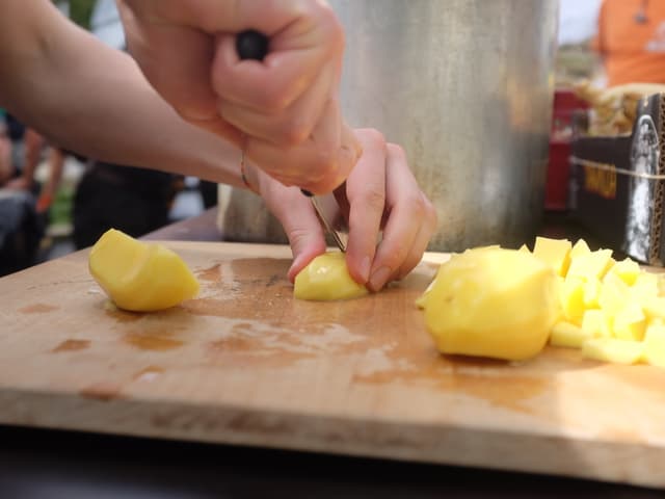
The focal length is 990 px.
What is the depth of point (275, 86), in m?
0.500
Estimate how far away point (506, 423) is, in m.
0.511
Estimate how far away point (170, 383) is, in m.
0.551
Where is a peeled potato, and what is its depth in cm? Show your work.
Pixel: (493, 305)
Endpoints: (425, 311), (558, 297)
Apparent span = sqrt((558 - 425)^2 + (311 - 297)^2) = 134 px
Actual span: about 8.0 cm
Distance = focal length * actual span / apparent span = 990 * 8.0 / 134 = 59.1 cm
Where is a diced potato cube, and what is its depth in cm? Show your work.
Pixel: (613, 350)
Endpoints: (582, 347), (642, 352)
Apparent span = sqrt((642 - 582)^2 + (352 - 347)^2) = 60 px
Actual span: about 3.7 cm
Distance = focal length * actual span / apparent span = 990 * 3.7 / 60 = 61.0 cm
